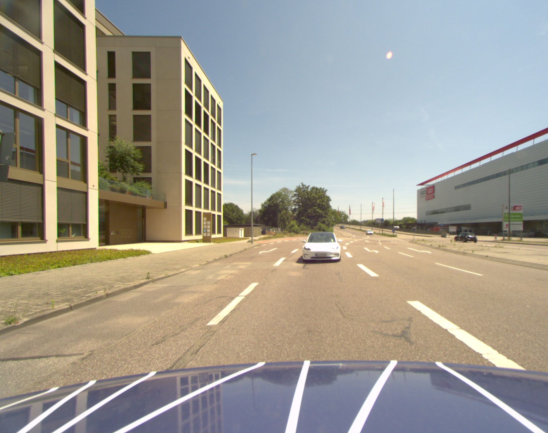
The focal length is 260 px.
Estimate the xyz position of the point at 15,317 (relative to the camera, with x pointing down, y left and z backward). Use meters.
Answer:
(1.98, 4.95, -5.60)

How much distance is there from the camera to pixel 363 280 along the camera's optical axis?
7.79 m

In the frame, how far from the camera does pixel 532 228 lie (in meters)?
68.1

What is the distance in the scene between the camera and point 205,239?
31.2 meters

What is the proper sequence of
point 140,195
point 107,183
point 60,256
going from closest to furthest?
1. point 60,256
2. point 107,183
3. point 140,195

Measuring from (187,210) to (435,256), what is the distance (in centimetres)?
2705

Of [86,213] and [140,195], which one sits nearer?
[86,213]

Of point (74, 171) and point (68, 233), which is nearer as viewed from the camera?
point (68, 233)

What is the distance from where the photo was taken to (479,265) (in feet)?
33.0

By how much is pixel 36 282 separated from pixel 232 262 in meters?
7.53

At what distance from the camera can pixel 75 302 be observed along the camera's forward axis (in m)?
6.88

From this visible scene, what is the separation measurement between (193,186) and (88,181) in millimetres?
15399

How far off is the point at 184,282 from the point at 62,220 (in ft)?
38.5

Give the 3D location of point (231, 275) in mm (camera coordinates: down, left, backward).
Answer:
(2300, 1537, -10056)

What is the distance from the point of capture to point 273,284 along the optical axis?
26.2ft

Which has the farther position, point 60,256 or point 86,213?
point 86,213

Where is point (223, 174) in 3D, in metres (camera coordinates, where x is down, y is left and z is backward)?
(-6.89, 7.93, -45.02)

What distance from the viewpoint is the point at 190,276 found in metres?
10.7

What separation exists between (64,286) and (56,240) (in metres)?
9.10

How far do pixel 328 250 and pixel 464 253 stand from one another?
29.5 feet

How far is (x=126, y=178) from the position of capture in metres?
27.9

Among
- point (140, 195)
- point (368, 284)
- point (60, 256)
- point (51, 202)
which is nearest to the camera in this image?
point (368, 284)

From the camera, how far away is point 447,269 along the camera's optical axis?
30.3 feet
